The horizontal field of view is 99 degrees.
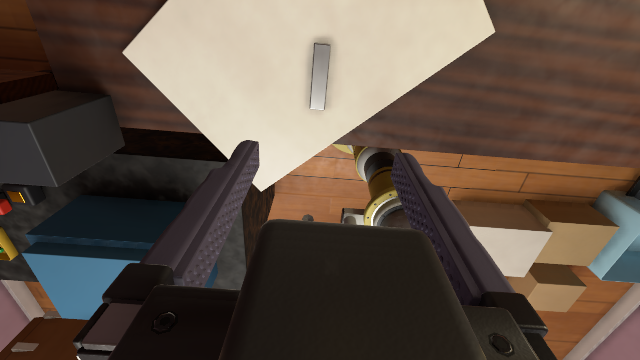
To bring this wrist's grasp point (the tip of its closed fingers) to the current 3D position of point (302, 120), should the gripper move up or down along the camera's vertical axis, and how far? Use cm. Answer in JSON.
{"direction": "up", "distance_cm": 7.5}

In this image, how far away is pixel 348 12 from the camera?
33.7cm

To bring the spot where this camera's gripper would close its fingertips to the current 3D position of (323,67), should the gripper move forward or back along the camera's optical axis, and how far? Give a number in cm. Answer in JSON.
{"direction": "forward", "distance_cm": 19.3}

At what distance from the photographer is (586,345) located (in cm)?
230.8

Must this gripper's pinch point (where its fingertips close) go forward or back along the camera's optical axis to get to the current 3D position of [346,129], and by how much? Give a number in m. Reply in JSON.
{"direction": "forward", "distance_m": 0.243}

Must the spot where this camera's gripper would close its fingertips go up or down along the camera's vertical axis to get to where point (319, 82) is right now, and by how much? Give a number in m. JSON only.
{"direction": "up", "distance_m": 0.118}

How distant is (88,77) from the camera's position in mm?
392

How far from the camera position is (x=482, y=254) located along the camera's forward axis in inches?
3.65

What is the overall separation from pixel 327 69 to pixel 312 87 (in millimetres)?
30

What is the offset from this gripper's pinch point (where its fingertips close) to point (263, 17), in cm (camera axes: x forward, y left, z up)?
(17.3, 7.4, 18.8)

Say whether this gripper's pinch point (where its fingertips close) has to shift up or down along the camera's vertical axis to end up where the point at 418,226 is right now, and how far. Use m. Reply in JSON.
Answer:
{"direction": "down", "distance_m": 0.033}

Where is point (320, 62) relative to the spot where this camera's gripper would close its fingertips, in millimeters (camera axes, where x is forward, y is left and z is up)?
(190, 3, 140)

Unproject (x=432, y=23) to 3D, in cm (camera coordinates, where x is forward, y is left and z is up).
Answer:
(34.1, -13.9, 19.3)

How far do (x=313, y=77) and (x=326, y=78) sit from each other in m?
0.017

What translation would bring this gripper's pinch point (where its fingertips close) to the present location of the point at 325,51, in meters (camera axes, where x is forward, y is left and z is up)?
(0.184, -0.003, 0.151)

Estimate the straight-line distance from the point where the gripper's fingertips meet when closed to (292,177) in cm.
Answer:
145.8

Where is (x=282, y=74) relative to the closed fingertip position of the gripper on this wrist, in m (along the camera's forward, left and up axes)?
(0.206, 0.055, 0.130)

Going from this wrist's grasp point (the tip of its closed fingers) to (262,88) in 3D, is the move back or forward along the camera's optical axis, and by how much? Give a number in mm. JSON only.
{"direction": "forward", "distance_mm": 216}

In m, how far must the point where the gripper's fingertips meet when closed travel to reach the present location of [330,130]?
0.252

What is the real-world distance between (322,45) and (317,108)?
0.263ft
